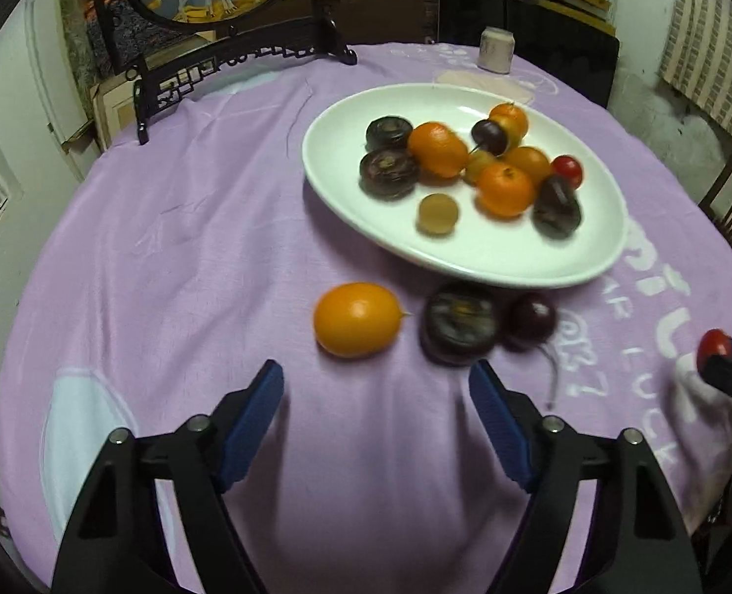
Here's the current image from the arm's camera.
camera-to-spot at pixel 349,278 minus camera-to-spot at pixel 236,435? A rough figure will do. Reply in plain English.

Close to 9 cm.

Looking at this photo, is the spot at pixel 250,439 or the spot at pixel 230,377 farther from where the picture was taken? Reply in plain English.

The more distant is the spot at pixel 230,377.

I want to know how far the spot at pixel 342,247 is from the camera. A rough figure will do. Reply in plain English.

18 cm or so.

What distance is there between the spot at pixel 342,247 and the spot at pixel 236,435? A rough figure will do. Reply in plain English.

They're about 13 cm apart.

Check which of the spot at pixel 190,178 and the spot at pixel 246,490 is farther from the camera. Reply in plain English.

Farther: the spot at pixel 190,178

